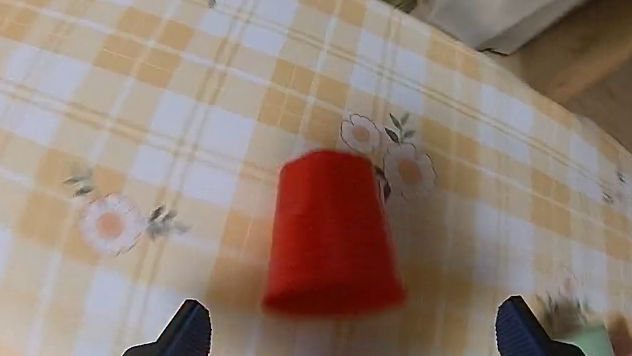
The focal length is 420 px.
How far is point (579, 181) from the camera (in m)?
0.347
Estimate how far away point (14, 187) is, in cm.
16.6
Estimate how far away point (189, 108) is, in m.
0.221
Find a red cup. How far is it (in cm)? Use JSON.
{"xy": [333, 262], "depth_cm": 16.4}
